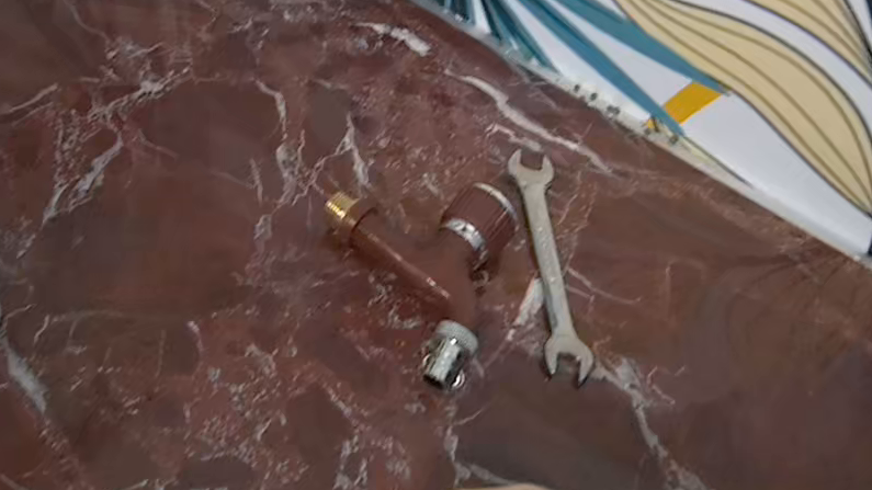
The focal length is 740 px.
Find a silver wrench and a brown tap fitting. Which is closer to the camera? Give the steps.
Silver wrench: pixel (523, 172), depth ≈ 46.6 cm
Brown tap fitting: pixel (436, 264), depth ≈ 39.7 cm
Comparison: 39.7 < 46.6
Closer to the camera: brown tap fitting
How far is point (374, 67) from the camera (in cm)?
52.0
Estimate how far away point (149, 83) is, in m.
0.485
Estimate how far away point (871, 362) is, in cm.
41.8
